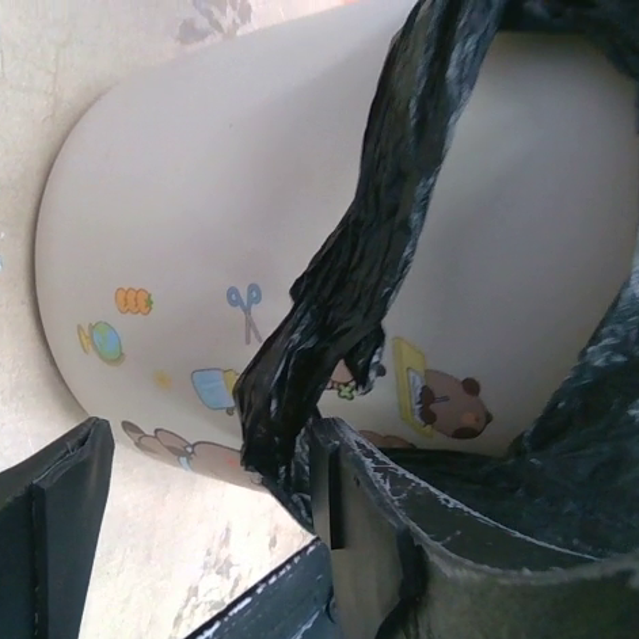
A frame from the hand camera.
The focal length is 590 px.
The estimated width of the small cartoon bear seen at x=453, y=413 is 1.8 cm.
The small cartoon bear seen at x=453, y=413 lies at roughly 15.1 cm from the camera.
